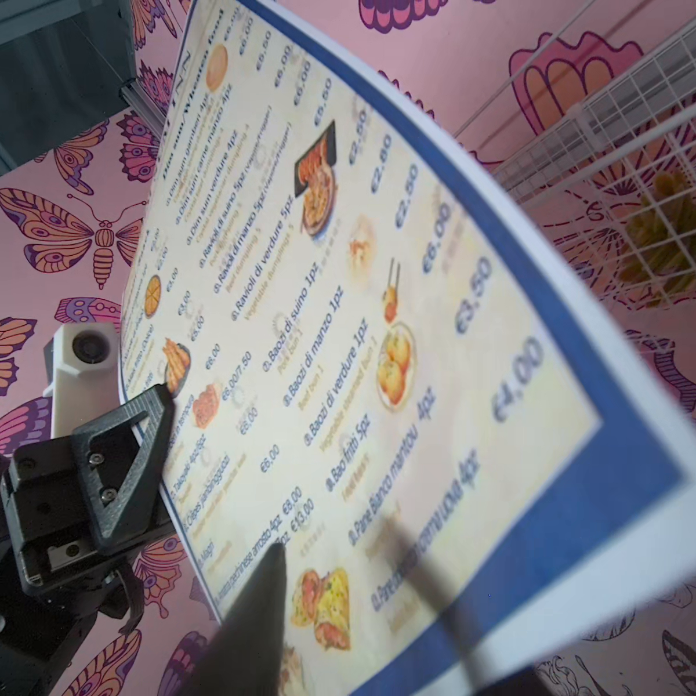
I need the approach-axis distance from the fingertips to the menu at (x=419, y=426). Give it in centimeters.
1.0 cm

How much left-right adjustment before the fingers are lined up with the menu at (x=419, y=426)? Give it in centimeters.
1.4 cm to the right

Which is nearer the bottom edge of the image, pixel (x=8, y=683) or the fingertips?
pixel (x=8, y=683)

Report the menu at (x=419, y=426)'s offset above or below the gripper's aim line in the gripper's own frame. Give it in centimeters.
3.1 cm up

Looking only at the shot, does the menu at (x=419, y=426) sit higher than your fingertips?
yes

